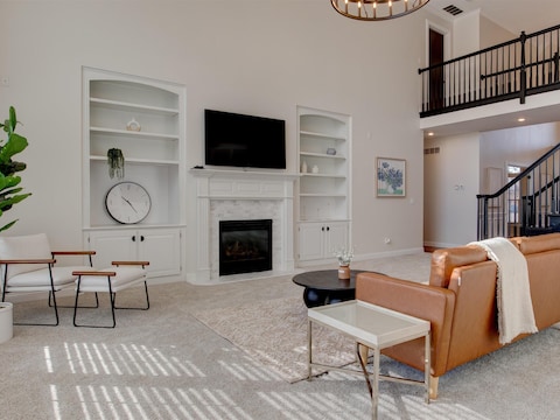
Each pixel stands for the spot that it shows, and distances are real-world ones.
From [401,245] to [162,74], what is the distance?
5.75 meters

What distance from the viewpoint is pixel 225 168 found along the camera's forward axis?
6.07 meters

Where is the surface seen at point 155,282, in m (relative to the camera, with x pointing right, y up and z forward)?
(-1.70, -1.01, 5.49)

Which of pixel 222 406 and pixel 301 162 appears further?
pixel 301 162

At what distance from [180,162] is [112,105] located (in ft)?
3.70

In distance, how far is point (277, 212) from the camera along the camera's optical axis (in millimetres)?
6501

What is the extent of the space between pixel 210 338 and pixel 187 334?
0.85 feet

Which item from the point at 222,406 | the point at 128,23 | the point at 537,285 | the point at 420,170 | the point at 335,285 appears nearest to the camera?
the point at 222,406

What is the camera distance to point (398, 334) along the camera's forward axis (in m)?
2.03

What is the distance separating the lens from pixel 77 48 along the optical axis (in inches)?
196

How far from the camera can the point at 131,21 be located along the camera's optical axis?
5.27 metres

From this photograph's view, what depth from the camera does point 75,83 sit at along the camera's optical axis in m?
4.96

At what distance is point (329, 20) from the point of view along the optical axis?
23.4 feet

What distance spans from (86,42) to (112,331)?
3.61 m

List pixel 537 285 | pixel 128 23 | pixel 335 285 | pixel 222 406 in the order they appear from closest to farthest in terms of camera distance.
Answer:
pixel 222 406 < pixel 537 285 < pixel 335 285 < pixel 128 23

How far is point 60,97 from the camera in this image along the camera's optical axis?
4880 mm

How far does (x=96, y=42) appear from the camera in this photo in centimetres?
508

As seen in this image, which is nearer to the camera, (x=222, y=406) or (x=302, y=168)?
(x=222, y=406)

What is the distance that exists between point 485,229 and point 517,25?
643cm

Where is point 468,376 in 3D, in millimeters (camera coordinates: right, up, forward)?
(1252, -1104, 2483)

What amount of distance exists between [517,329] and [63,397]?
2.92 metres

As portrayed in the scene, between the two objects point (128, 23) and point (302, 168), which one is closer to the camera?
point (128, 23)

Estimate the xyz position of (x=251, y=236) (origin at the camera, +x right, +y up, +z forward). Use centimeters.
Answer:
(-44, -42, 622)
